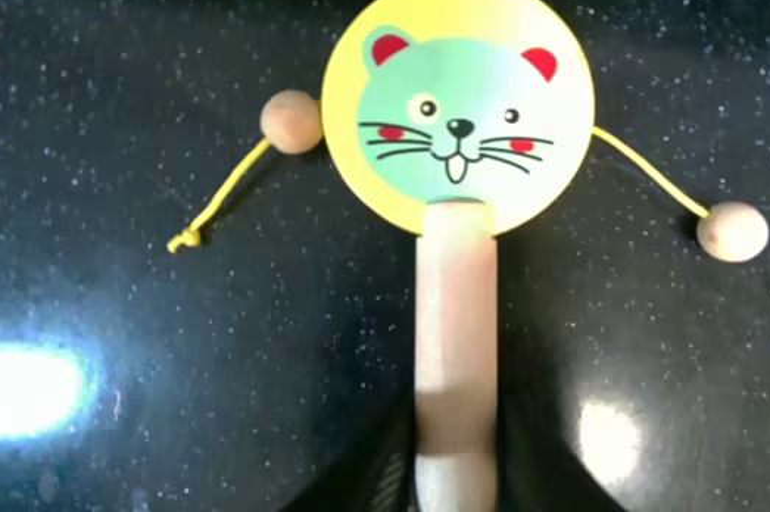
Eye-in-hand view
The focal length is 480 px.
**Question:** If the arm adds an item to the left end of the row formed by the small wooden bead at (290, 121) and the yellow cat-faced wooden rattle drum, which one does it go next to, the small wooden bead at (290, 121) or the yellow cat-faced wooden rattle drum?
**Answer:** The small wooden bead

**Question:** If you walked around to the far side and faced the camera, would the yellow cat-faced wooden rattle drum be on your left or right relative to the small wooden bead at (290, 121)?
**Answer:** Left

